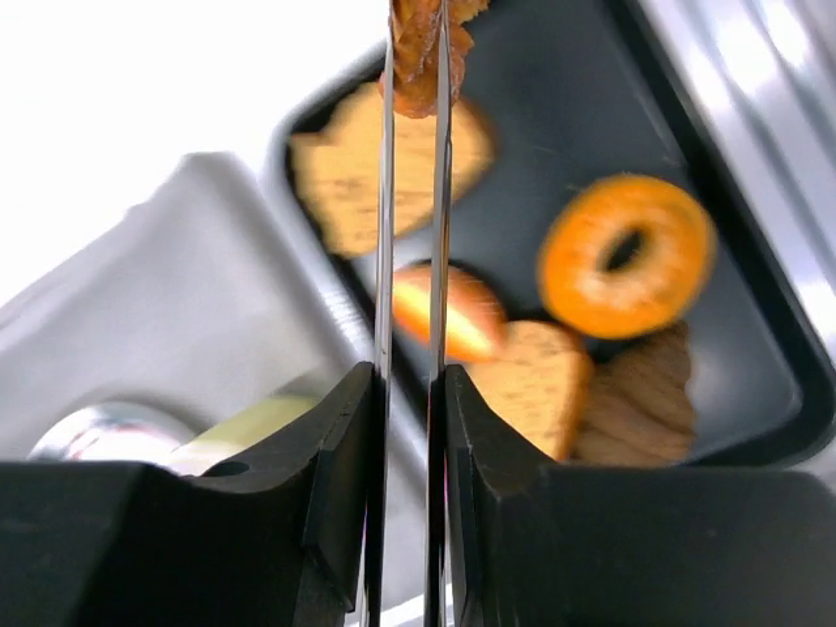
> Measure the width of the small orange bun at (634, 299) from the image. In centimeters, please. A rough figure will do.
9 centimeters.
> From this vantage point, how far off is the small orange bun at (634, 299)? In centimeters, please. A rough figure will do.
29 centimeters.
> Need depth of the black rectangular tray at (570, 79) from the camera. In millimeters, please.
309 millimeters.
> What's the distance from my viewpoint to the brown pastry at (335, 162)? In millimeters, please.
325 millimeters.
